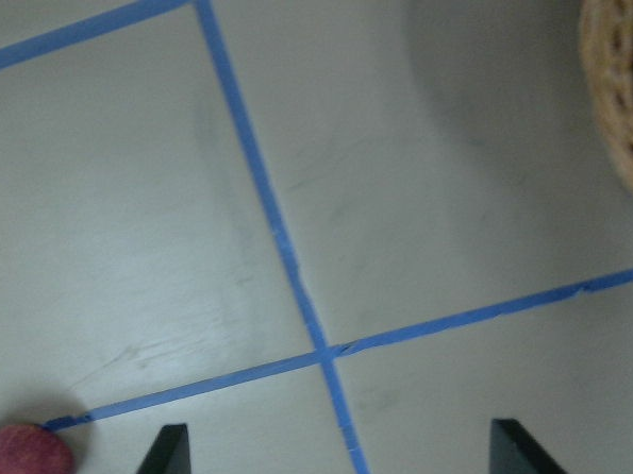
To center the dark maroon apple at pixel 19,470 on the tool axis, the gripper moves 19.5cm left and 10.0cm down.
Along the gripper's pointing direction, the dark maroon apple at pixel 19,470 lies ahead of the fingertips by 14.9cm.
